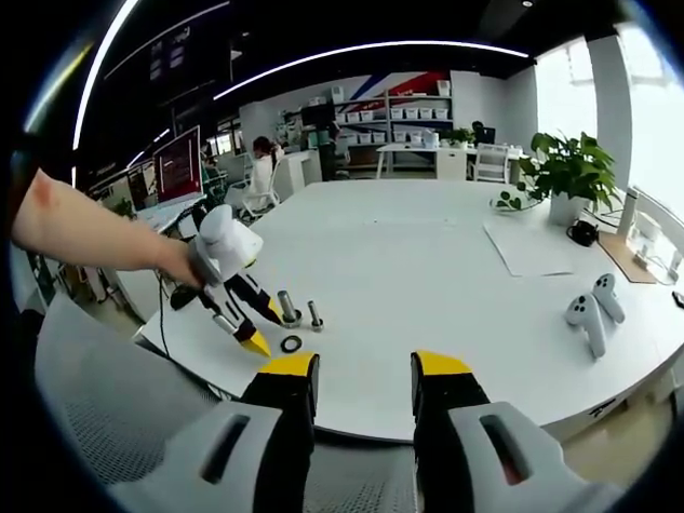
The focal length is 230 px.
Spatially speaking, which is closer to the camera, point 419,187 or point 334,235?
point 334,235

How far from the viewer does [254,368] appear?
306 millimetres

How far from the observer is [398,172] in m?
4.50

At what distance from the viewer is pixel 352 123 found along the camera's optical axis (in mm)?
4868

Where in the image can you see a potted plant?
[573, 170]

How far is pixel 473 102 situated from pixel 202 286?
227.62 inches

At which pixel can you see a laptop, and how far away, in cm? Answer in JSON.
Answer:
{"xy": [178, 164], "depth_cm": 63.0}

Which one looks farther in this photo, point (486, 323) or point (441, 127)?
point (441, 127)

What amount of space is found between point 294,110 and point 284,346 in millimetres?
6396

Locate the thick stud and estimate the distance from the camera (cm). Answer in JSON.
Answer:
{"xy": [286, 308], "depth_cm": 35.6}

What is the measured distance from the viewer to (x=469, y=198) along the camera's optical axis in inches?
31.99

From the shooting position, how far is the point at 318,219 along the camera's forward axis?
2.574 ft

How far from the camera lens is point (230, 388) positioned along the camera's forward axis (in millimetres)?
275

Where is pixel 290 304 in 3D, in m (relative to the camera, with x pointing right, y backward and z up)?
(-0.084, -0.357, -0.077)

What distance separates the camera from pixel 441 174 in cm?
268.1

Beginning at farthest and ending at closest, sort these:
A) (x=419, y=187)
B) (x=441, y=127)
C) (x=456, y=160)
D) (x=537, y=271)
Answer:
(x=441, y=127) > (x=456, y=160) > (x=419, y=187) > (x=537, y=271)

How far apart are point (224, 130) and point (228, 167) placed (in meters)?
2.64

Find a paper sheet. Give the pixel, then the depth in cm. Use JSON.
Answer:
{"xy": [530, 251], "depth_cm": 44.5}

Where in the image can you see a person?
(257, 159)

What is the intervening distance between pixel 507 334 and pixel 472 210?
554 millimetres

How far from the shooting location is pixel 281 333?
366 mm

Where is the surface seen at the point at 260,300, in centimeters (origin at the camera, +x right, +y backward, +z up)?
(-12.0, -31.8, -6.5)

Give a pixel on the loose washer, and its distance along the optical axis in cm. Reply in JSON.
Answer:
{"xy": [290, 343], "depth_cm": 34.4}
